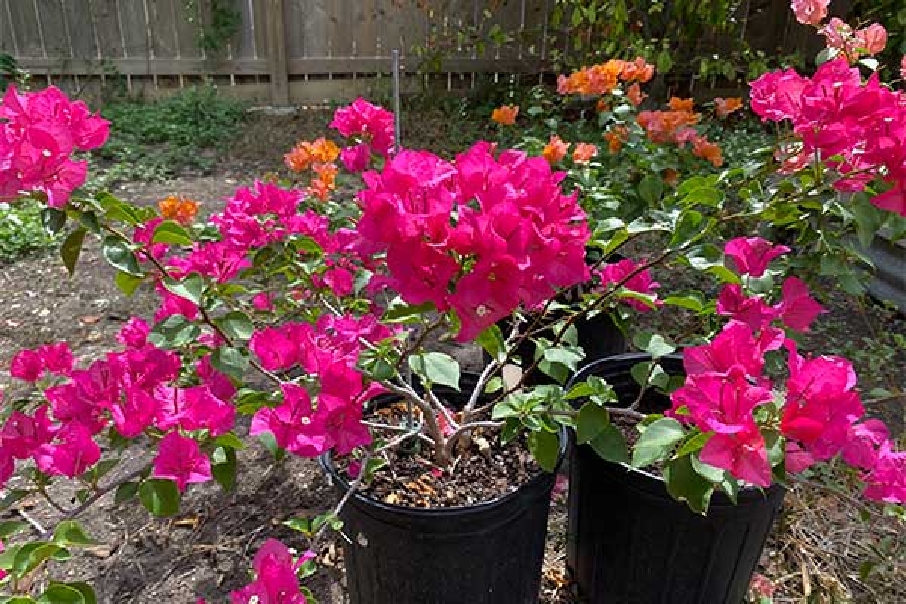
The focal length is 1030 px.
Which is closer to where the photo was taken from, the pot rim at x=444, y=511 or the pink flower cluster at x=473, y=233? pink flower cluster
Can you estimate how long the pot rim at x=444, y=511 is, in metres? 0.28
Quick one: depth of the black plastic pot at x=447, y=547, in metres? 1.25
